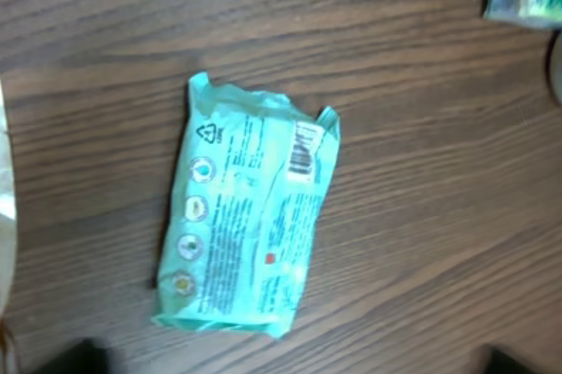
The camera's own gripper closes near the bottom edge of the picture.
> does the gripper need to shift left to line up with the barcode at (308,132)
No
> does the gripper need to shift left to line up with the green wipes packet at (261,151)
Yes
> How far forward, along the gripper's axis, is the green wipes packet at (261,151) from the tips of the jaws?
14 cm
